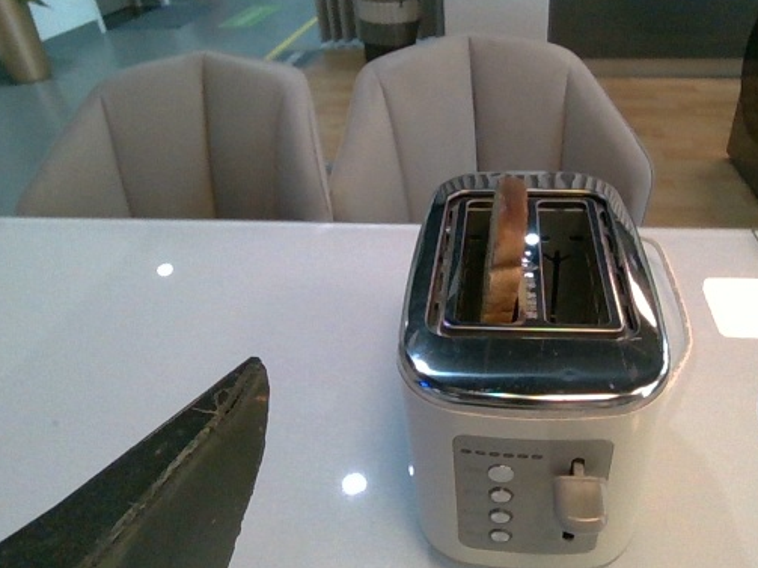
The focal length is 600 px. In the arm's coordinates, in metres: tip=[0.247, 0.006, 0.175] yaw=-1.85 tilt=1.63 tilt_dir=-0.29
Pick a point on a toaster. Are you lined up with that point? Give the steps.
Toaster: pixel (534, 393)
Spot straight below the gripper: below the picture
Offset right in the picture ≈ 0.023 m
Offset up in the picture ≈ 0.155 m
Picture right, in the arm's axes = (cos(yaw), sin(yaw)) = (cos(-1.85), sin(-1.85)) = (-0.276, -0.961)
Picture up, in the arm's axes = (-sin(yaw), cos(yaw)) = (0.961, -0.276)
Move = offset right × picture right + offset up × picture up = 0.023 × (-0.276, -0.961) + 0.155 × (0.961, -0.276) = (0.143, -0.065) m
New position = tip + move = (0.247, 0.006) + (0.143, -0.065) = (0.390, -0.059) m
Distance to move = √(0.143² + (-0.065)²) = 0.157 m
Lined up (within 0.02 m)? 0.157 ≥ 0.02, so no
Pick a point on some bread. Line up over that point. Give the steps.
Bread: pixel (508, 249)
Spot straight below the gripper: below the picture
Offset right in the picture ≈ 0.016 m
Offset up in the picture ≈ 0.245 m
Picture right, in the arm's axes = (cos(yaw), sin(yaw)) = (cos(-1.85), sin(-1.85)) = (-0.276, -0.961)
Picture up, in the arm's axes = (-sin(yaw), cos(yaw)) = (0.961, -0.276)
Move = offset right × picture right + offset up × picture up = 0.016 × (-0.276, -0.961) + 0.245 × (0.961, -0.276) = (0.231, -0.083) m
New position = tip + move = (0.247, 0.006) + (0.231, -0.083) = (0.478, -0.077) m
Distance to move = √(0.231² + (-0.083)²) = 0.245 m
Lined up already (within 0.02 m)? 0.245 ≥ 0.02, so no
